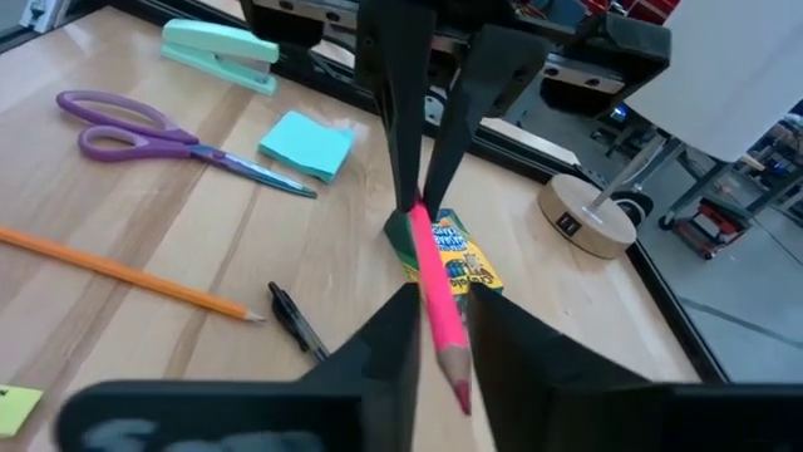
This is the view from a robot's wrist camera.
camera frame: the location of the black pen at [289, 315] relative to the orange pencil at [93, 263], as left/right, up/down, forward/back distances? 10.8cm right, 3.8cm down, 3.2cm forward
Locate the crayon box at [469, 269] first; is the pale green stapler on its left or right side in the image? Left
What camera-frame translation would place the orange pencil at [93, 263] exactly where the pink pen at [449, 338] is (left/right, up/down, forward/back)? 19.4cm right, 0.5cm down, 14.4cm back
